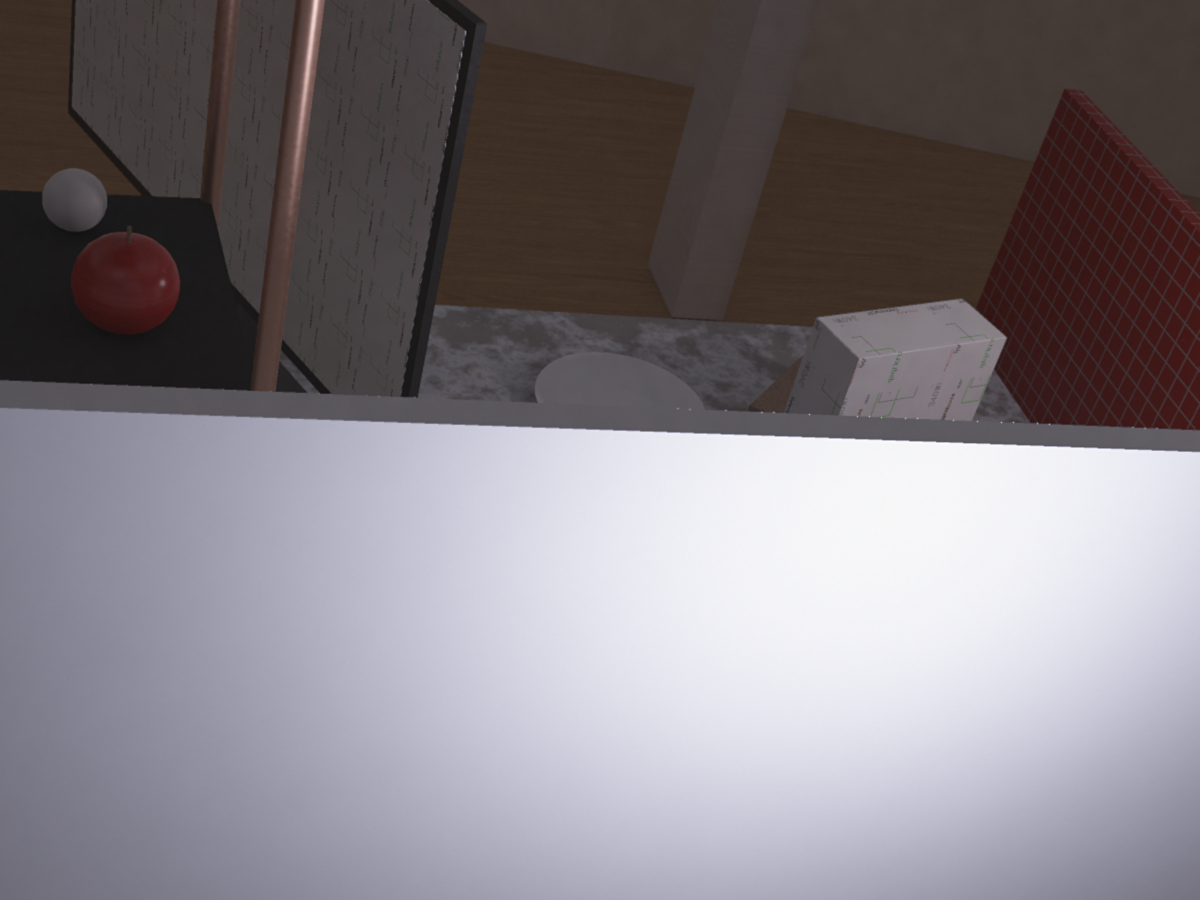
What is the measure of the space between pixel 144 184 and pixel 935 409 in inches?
27.31

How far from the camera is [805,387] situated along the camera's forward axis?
4.641 ft

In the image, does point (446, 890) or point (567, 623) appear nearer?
point (567, 623)

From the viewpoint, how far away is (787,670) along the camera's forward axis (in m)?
0.946

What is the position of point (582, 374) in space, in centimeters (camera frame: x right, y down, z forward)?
(-1.6, -7.1, 160.8)

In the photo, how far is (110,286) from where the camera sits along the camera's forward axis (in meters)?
0.989

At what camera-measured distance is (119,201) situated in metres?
1.146

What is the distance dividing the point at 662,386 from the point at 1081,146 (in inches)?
18.55

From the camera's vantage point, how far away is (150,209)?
1.146 m

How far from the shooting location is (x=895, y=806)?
104.6cm

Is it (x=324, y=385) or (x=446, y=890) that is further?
(x=324, y=385)

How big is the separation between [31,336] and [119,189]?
2.164 m

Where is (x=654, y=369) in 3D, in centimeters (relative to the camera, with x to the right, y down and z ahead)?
(5.2, -7.6, 162.9)

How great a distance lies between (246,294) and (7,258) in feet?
0.971

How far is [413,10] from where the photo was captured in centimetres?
107.6

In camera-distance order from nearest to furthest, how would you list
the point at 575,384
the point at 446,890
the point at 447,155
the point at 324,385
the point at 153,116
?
the point at 446,890, the point at 447,155, the point at 324,385, the point at 153,116, the point at 575,384

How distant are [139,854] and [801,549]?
39.0 cm

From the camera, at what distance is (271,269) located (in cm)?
93.5

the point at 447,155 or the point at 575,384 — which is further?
the point at 575,384

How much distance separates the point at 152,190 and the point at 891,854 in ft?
2.678

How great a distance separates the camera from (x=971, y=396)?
1.458 meters

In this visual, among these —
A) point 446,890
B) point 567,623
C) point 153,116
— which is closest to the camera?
point 567,623

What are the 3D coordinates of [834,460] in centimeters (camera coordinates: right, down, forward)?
(11.7, 0.5, 85.6)
